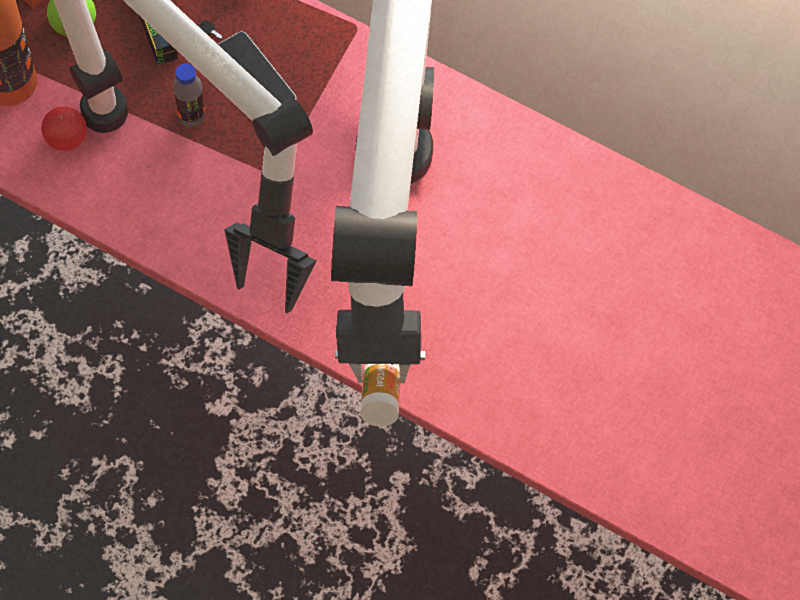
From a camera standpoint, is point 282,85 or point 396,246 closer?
point 396,246

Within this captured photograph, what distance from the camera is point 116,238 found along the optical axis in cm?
263.4

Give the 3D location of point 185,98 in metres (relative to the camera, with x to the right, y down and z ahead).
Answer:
(-0.329, -0.309, 2.642)

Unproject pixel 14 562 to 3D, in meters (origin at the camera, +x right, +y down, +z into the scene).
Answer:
(-0.716, 0.487, 3.195)

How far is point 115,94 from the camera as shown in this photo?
269.8 cm

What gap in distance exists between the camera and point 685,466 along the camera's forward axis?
2519 millimetres

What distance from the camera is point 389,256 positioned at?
2073mm

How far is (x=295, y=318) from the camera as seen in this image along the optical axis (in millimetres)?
2591

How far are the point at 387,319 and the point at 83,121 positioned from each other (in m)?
0.752

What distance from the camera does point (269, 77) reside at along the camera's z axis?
9.034 ft

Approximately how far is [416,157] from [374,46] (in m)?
0.566

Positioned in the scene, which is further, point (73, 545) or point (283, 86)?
point (73, 545)

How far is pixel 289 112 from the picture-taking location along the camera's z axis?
7.393 feet

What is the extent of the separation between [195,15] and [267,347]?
814mm

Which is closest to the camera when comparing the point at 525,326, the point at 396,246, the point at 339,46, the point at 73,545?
the point at 396,246

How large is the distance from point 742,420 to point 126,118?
1.061 meters

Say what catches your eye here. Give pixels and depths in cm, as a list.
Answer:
- bottle [380, 394]: 224.6 cm

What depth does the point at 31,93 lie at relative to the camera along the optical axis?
8.948 ft
